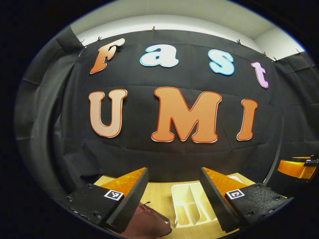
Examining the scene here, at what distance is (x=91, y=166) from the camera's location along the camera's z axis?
0.650 meters

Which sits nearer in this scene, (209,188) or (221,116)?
(209,188)

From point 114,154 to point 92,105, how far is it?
39.5 cm

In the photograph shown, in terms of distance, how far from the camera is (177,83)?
57.4 centimetres

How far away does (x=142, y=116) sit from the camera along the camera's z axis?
59.3 cm

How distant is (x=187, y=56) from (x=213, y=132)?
56.9 cm

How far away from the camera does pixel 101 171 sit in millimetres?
673

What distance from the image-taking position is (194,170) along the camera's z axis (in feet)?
2.023

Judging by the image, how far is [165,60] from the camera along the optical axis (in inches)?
22.14

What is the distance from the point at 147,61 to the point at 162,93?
26.3 cm

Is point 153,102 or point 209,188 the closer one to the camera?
point 209,188

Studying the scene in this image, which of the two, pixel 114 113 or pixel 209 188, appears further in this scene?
pixel 114 113

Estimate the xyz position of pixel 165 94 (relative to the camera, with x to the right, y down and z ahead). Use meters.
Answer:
(0.032, -0.157, 0.570)

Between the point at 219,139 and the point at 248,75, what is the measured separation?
1.972 feet

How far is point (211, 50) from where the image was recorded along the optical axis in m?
0.525

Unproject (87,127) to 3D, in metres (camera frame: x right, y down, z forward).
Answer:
(-0.514, 0.060, 0.632)

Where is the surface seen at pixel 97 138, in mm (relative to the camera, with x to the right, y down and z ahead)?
(-433, 146, 636)

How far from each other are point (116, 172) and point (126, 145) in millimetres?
296

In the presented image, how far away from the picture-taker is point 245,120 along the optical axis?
54.4 centimetres

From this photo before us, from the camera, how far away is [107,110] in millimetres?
609

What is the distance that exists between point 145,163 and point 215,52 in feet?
3.207
